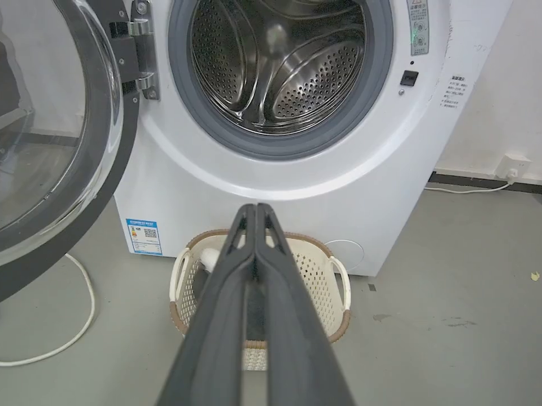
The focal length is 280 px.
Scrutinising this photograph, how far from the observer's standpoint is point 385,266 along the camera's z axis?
0.758 metres

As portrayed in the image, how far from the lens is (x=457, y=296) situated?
702 millimetres

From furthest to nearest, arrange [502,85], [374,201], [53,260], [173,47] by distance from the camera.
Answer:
[502,85] > [374,201] > [173,47] > [53,260]

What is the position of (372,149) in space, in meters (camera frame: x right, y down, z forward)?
(0.180, -0.095, 0.494)

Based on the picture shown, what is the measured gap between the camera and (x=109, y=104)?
0.288 metres

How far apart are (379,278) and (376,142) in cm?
39.5

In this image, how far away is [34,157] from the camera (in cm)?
30.8

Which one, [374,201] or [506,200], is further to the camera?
[506,200]

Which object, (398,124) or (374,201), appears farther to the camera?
(374,201)

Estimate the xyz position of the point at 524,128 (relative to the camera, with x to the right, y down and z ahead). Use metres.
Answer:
(0.939, -0.275, 0.997)

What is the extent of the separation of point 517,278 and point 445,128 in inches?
24.16

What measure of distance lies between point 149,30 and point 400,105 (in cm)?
40.5

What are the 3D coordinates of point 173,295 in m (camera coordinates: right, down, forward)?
(-0.157, 0.149, 0.438)

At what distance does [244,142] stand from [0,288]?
0.394 m

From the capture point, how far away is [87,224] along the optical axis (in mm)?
389

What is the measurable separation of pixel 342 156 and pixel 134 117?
1.170ft

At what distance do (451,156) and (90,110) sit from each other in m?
1.188

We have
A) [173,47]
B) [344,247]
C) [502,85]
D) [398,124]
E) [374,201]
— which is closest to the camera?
[173,47]

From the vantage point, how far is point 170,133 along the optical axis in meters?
0.486

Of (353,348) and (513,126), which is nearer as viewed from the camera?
(353,348)

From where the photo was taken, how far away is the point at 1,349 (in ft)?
1.583

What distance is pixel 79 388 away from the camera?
1.486 ft

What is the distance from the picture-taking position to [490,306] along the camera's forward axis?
27.00 inches
